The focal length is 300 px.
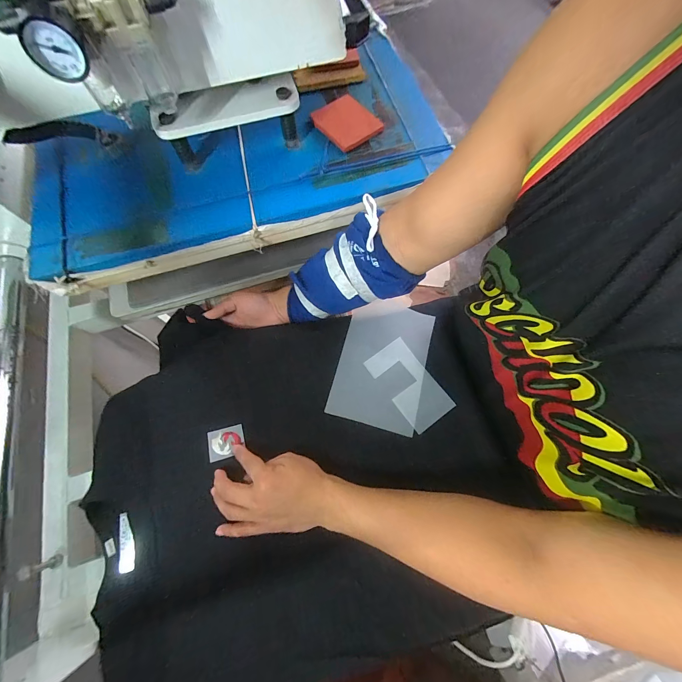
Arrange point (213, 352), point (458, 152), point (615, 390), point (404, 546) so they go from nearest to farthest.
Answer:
point (615, 390) < point (458, 152) < point (404, 546) < point (213, 352)

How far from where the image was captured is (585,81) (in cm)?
17.2

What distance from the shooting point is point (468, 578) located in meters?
0.265

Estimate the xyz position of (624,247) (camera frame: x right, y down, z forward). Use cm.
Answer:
(16.3, -5.4, 17.0)

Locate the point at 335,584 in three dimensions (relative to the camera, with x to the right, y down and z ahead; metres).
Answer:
(-0.007, 0.307, 0.372)

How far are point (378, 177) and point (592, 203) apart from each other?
0.306 meters

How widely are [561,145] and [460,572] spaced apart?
348mm

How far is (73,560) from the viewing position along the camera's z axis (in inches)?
18.91

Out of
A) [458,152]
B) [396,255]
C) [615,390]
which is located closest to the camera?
[615,390]

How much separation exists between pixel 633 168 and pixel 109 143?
59.2 centimetres

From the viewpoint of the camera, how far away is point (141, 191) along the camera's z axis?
1.370ft

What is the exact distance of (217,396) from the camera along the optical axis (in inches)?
17.89

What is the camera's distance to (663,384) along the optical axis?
0.548 feet

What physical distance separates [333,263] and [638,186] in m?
0.292

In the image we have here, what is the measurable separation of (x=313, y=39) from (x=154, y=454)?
1.893ft

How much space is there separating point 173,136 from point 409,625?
0.655 metres

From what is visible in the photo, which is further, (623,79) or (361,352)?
(361,352)

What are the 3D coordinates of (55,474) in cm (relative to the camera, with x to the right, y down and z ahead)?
(-50.7, 23.7, 52.4)

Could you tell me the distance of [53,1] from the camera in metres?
0.227

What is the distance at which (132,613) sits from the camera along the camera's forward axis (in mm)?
358

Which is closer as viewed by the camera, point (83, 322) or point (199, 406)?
point (199, 406)

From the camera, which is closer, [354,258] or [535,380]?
[535,380]

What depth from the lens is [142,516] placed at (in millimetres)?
406
